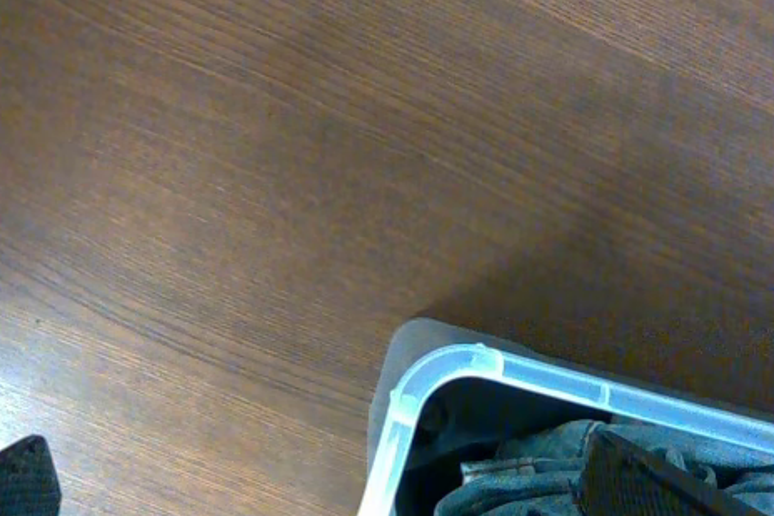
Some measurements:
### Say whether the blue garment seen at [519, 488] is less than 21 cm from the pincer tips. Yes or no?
yes

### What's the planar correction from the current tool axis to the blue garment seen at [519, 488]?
right: 8.1 cm, down: 10.5 cm

